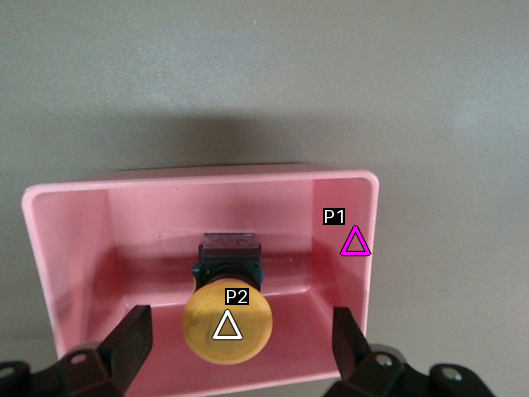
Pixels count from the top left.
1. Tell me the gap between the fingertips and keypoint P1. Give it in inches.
It's 3 inches.
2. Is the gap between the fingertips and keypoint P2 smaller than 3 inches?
Yep.
